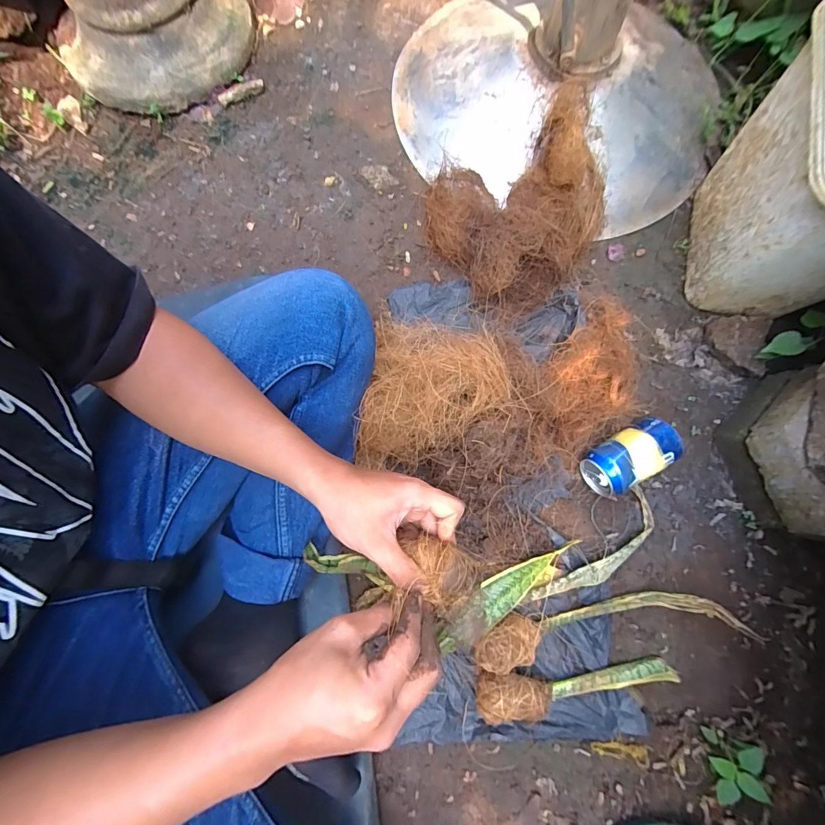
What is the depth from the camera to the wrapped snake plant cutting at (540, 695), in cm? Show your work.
Edge pixels: (475, 701), (680, 681)
Actual size across the line of sight ≈ 24.3 cm
Apparent size = √((680 − 475)² + (701 − 681)²) = 206 px
Focal length ≈ 400 px
Depth = focal length × actual size ÷ apparent size = 400 × 24.3 ÷ 206 = 47.2 cm
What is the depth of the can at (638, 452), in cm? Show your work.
Edge pixels: (585, 483), (675, 429)
Actual size across the line of sight ≈ 13.7 cm
Apparent size = √((675 − 585)² + (483 − 429)²) = 105 px
Depth = focal length × actual size ÷ apparent size = 400 × 13.7 ÷ 105 = 52.2 cm
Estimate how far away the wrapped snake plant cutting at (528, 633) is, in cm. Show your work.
Edge pixels: (472, 652), (736, 617)
Actual size across the line of sight ≈ 32.4 cm
Apparent size = √((736 − 472)² + (652 − 617)²) = 266 px
Depth = focal length × actual size ÷ apparent size = 400 × 32.4 ÷ 266 = 48.7 cm
